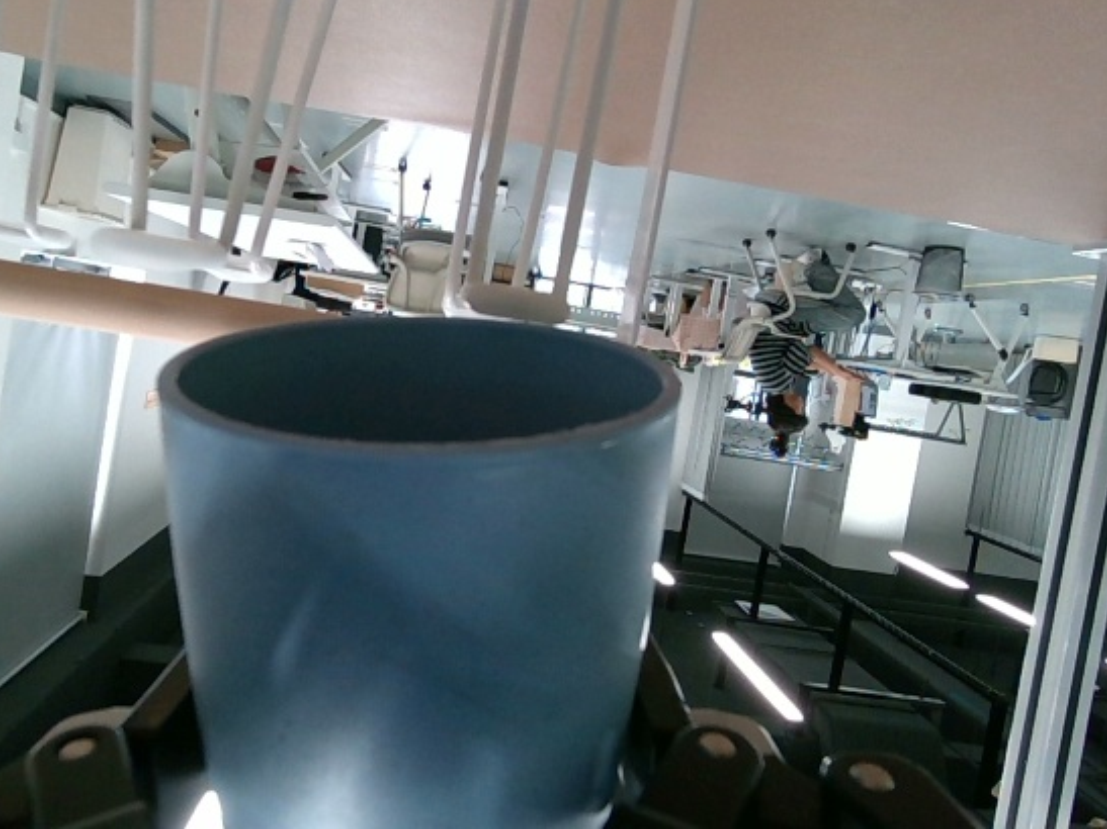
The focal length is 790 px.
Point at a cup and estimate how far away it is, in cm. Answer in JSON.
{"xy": [421, 567], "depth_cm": 9.1}
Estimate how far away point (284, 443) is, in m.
0.088
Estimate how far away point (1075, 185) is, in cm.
52.0
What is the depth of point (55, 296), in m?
0.184
